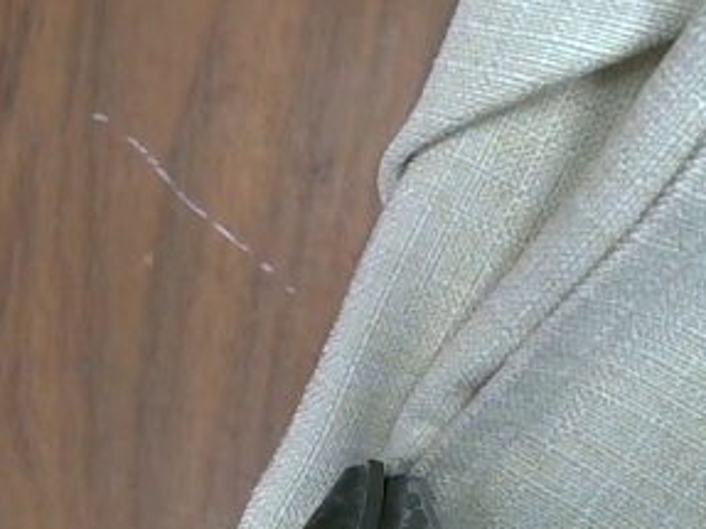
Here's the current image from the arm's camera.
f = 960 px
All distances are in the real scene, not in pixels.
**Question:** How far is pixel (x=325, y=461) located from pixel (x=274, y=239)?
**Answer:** 3.7 centimetres or so.

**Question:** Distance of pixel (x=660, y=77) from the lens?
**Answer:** It's about 12.6 centimetres away.

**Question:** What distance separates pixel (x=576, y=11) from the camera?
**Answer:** Pixel (x=576, y=11) sits about 13.7 centimetres away.

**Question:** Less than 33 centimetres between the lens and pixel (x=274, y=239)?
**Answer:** yes

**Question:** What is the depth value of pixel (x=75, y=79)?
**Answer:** Approximately 16.5 centimetres.

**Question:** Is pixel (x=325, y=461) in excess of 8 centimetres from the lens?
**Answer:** yes

